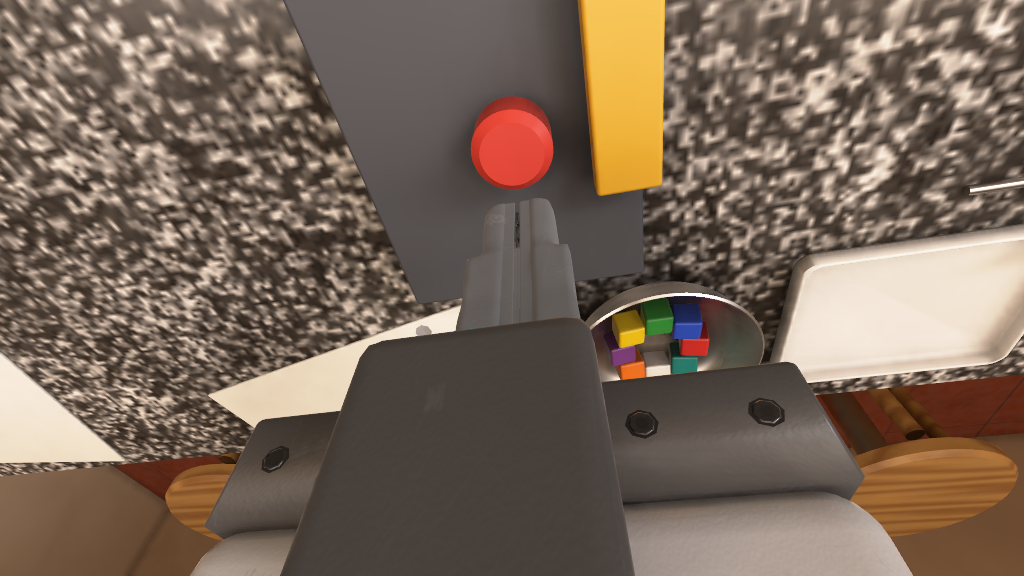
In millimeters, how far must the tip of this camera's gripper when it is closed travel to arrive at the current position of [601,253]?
104

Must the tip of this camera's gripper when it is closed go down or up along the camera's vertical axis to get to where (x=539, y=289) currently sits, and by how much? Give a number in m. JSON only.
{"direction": "down", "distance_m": 0.019}

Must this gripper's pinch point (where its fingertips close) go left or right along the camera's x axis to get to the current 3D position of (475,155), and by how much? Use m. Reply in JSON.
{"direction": "left", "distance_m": 0.020}

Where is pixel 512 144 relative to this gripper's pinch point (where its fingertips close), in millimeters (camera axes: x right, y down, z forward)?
(-4, -42, 29)

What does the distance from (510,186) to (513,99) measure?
1.45 inches

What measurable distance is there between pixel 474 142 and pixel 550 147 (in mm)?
33

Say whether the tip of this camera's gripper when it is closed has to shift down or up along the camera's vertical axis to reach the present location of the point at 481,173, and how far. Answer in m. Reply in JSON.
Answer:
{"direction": "up", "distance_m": 0.032}

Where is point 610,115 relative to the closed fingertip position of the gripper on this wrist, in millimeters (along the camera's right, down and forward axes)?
(36, -53, 26)

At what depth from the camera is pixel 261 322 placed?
33.1 cm

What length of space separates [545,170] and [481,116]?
0.036 metres

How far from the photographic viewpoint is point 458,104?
0.199m

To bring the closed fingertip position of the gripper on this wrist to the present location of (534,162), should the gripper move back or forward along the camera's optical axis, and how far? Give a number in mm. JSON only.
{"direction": "forward", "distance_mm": 34}

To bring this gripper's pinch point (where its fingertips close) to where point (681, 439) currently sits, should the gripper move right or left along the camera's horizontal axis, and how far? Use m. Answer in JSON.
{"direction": "right", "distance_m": 0.020}

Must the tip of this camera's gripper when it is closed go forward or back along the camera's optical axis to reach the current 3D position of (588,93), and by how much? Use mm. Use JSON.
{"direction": "forward", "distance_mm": 22}

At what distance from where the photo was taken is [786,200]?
0.853ft

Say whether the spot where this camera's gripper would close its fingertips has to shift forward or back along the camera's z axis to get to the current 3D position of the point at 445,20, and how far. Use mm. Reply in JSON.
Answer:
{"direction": "forward", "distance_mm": 21}

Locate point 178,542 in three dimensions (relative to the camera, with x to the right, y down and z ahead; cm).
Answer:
(-180.9, 138.0, 238.7)

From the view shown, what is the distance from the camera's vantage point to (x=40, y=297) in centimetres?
31.9

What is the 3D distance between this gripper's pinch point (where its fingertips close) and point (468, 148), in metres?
0.078

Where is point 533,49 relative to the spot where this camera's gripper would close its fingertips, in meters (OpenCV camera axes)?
(0.005, -0.081, 0.028)
